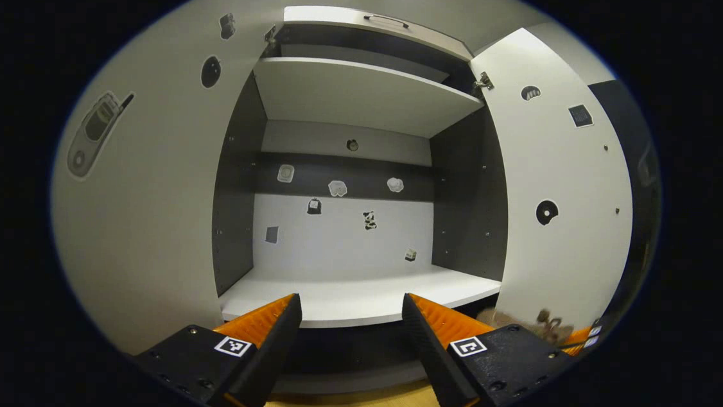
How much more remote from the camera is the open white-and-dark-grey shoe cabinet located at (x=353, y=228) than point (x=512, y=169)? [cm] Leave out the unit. 20.0
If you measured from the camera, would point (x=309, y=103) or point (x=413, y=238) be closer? point (x=309, y=103)
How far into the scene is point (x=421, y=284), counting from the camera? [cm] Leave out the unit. 35.9
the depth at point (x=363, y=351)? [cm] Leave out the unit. 34.6
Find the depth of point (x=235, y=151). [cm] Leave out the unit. 27.9
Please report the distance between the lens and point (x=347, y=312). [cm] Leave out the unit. 23.2
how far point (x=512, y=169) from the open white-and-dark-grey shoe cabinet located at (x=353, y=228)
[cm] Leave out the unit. 38.3
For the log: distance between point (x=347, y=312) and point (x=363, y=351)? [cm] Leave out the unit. 24.3
